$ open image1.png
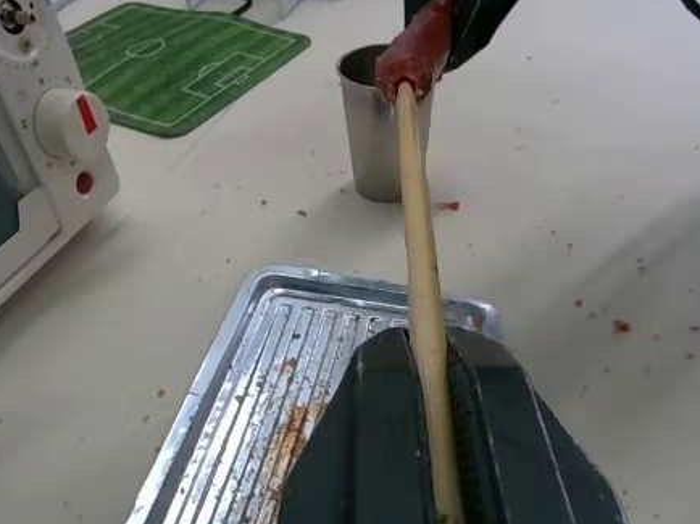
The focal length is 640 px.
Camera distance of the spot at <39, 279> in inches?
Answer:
14.9 in from the camera.
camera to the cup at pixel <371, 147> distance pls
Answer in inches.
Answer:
Around 15.5 in.
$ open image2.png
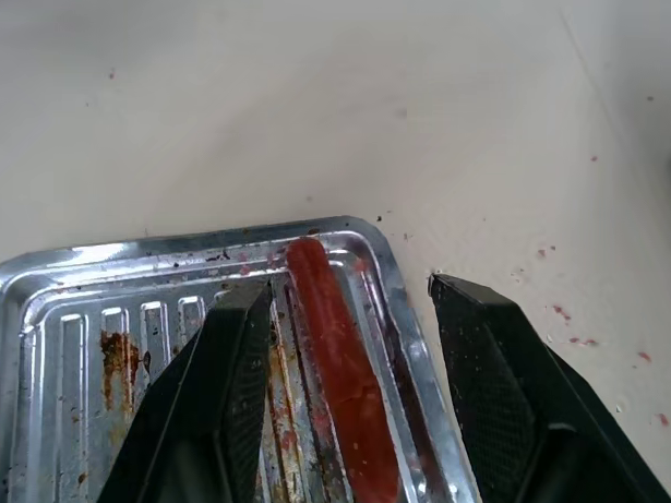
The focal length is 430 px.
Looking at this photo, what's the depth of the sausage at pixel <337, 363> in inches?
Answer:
I'd say 5.2 in.
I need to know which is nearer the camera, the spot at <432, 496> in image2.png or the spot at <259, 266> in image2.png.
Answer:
It's the spot at <432, 496> in image2.png.
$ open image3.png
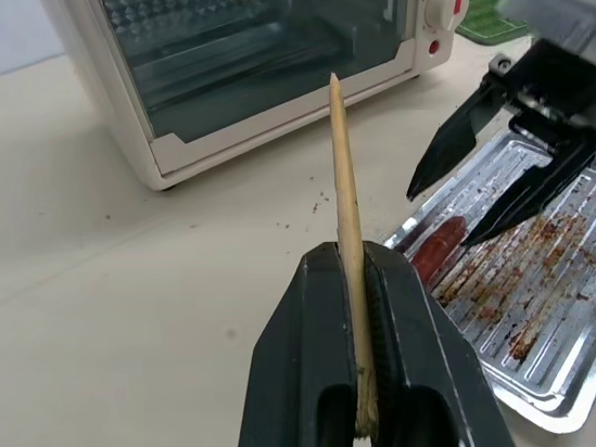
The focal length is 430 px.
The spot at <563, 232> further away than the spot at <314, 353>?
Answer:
yes
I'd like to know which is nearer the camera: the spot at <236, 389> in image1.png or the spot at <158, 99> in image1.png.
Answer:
The spot at <236, 389> in image1.png.
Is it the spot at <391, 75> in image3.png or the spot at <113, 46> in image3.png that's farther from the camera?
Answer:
It would be the spot at <391, 75> in image3.png.
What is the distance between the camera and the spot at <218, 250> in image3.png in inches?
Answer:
Approximately 12.3 in.
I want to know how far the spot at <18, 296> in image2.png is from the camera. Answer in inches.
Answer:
5.5 in from the camera.
